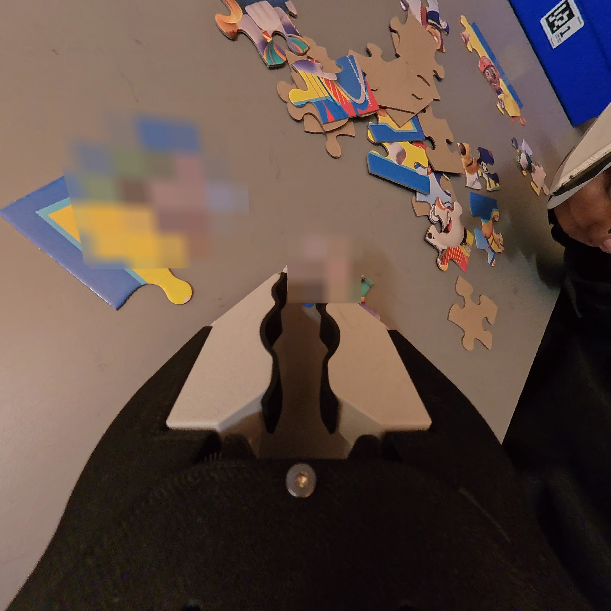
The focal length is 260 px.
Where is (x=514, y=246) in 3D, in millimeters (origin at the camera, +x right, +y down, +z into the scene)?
(222, -63, 273)

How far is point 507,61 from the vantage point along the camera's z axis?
1.049 feet

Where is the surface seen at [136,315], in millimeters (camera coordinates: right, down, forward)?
(-80, 5, 121)

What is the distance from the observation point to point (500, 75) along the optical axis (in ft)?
1.004

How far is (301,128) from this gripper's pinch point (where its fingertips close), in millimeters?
109

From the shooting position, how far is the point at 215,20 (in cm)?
15.7

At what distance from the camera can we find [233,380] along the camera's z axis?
75 millimetres

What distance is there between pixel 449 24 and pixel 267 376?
1.342 feet

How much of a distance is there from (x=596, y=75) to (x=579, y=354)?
1.209 feet

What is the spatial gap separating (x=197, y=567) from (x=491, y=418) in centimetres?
26.0

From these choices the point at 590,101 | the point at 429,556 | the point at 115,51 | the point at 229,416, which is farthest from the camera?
the point at 590,101

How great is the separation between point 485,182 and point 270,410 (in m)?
0.316

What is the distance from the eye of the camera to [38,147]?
11.3 centimetres

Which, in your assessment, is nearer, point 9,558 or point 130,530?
point 130,530

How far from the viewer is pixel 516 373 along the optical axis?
0.806ft

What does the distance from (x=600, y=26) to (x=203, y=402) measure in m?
0.582

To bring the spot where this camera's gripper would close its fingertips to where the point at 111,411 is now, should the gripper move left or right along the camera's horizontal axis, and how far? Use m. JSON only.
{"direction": "left", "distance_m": 0.085}

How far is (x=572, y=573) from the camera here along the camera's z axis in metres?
0.206

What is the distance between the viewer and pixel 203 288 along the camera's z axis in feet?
0.443

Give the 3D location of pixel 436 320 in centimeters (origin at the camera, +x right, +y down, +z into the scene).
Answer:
(10.6, 1.2, 20.8)

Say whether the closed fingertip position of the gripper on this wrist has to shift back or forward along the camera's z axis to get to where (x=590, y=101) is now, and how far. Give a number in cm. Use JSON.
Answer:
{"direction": "forward", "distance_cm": 20.3}

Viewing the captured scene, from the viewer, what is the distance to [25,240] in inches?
4.22

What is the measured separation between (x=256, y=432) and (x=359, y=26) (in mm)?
307

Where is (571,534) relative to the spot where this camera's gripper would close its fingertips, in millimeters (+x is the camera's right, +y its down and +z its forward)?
(223, 206, 62)

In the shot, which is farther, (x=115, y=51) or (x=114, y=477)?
(x=115, y=51)

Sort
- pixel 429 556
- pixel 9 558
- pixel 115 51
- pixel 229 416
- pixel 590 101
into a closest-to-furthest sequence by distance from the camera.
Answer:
1. pixel 429 556
2. pixel 229 416
3. pixel 9 558
4. pixel 115 51
5. pixel 590 101

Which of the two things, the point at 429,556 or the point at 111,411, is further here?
the point at 111,411
